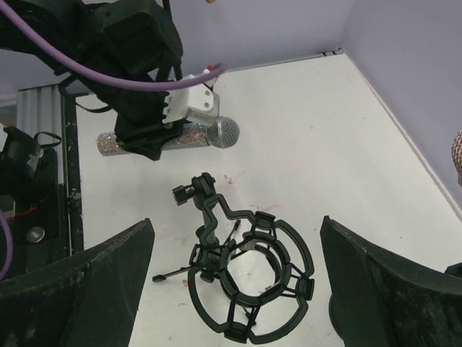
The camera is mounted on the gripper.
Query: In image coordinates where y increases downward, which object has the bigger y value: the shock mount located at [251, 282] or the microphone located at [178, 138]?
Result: the shock mount
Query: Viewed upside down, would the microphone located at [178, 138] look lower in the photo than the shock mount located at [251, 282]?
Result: yes
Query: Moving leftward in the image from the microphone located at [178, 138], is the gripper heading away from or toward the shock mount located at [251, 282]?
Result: away from
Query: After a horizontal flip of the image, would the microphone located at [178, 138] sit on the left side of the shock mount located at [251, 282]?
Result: no
